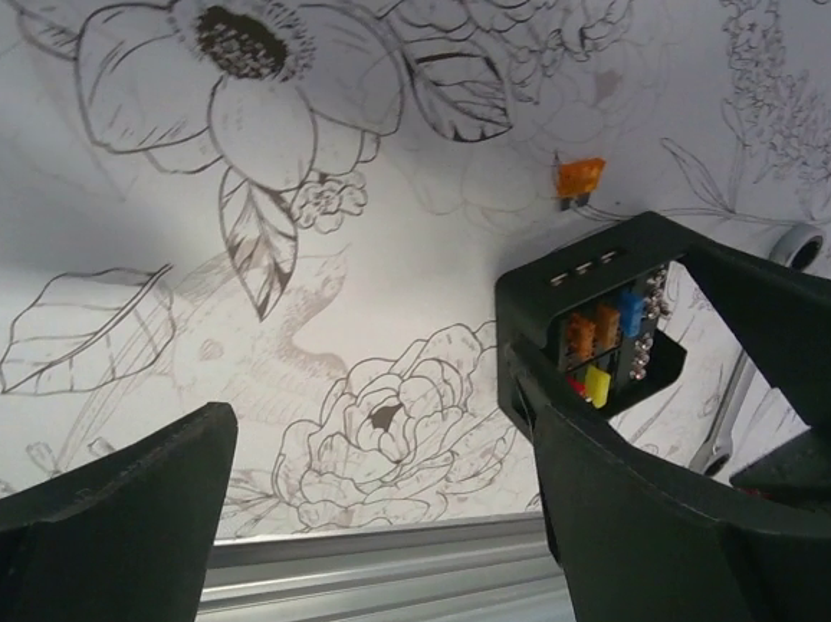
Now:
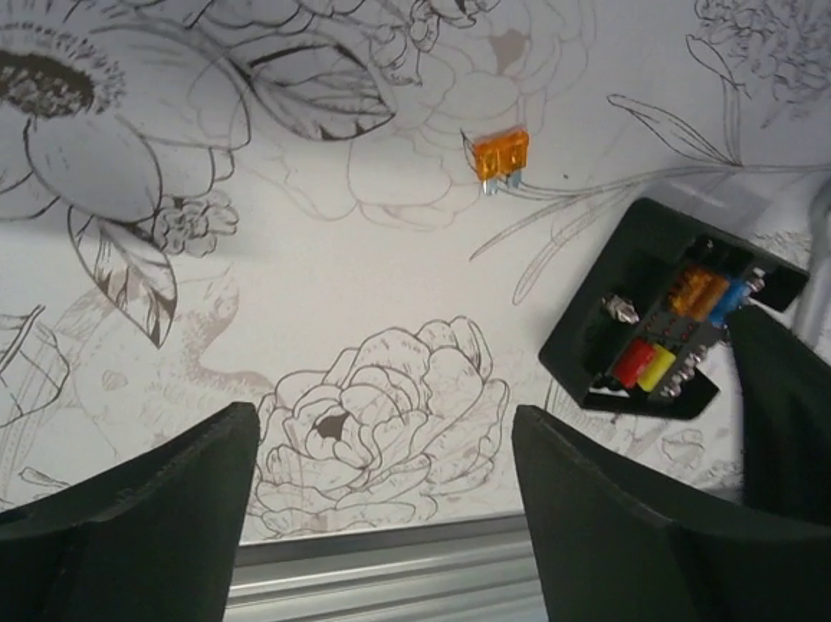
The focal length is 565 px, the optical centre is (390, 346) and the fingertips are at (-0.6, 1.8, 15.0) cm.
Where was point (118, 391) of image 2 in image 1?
[211, 362]
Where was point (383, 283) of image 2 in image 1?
[462, 280]
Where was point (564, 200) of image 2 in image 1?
[612, 223]
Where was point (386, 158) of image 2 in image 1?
[495, 165]
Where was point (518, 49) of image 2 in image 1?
[612, 87]
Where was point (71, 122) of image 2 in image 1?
[256, 86]
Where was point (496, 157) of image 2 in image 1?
[575, 177]
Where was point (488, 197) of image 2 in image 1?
[560, 212]
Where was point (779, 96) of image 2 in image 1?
[769, 160]
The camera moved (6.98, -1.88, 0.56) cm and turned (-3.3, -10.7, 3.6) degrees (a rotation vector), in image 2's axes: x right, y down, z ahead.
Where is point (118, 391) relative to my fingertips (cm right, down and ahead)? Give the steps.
Same point in image 1: (211, 362)
Lens distortion: small
With the camera's turn undone = (211, 362) rotated by (3.3, 10.7, -3.6) degrees = (322, 337)
Shift in x = 322 − 118 = 204 px
Pixels from centre = 322 − 390 = -68 px
Depth = (focal length × move right − pixels from centre × move ahead) / shift = (565 × 6.98 − (-68) × 0.56) / 204 = (3943.7 − (-38.08)) / 204 = 3981.78 / 204 = 19.5 cm
Right of the camera = (x − centre x) × depth / focal length = (118 − 390) × 19.5 / 565 = -9.4 cm
Down from the camera = (y − centre y) × depth / focal length = (391 − 346) × 19.5 / 565 = 1.6 cm
From the fingertips = (right, down, depth) − fingertips = (-9.4, 1.6, 19.5) − (-0.6, 1.8, 15.0) = (-8.8, -0.2, 4.5) cm
Would closing now pinch that exact spot? no
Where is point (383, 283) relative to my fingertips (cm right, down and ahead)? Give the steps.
Same point in image 1: (462, 280)
Lens distortion: small
With the camera's turn undone = (462, 280) rotated by (3.3, 10.7, -3.6) degrees = (569, 235)
Shift in x = 569 − 383 = 186 px
Pixels from centre = 569 − 390 = 179 px
Depth = (focal length × move right − pixels from centre × move ahead) / shift = (565 × 6.98 − 179 × 0.56) / 186 = (3943.7 − 100.24) / 186 = 3843.46 / 186 = 20.7 cm
Right of the camera = (x − centre x) × depth / focal length = (383 − 390) × 20.7 / 565 = -0.3 cm
Down from the camera = (y − centre y) × depth / focal length = (283 − 346) × 20.7 / 565 = -2.3 cm
From the fingertips = (right, down, depth) − fingertips = (-0.3, -2.3, 20.7) − (-0.6, 1.8, 15.0) = (0.3, -4.1, 5.7) cm
Would closing now pinch that exact spot? no
